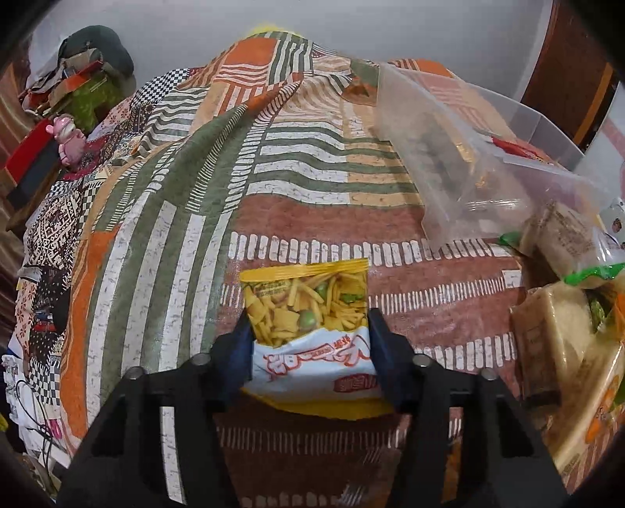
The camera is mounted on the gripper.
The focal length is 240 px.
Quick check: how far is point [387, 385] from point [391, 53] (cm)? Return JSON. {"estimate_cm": 167.4}
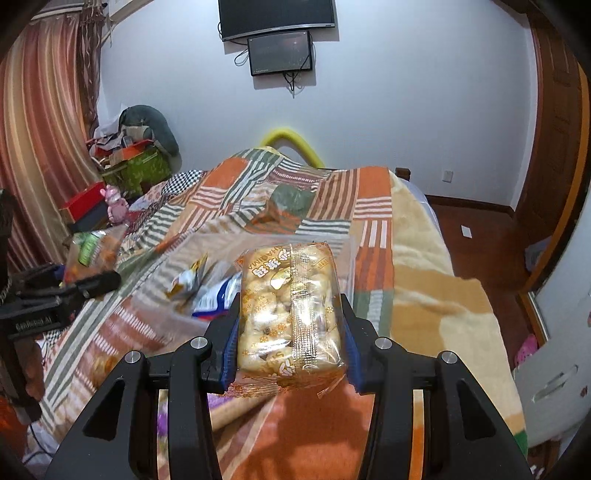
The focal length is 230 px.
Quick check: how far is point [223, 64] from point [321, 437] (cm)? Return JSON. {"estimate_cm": 180.8}
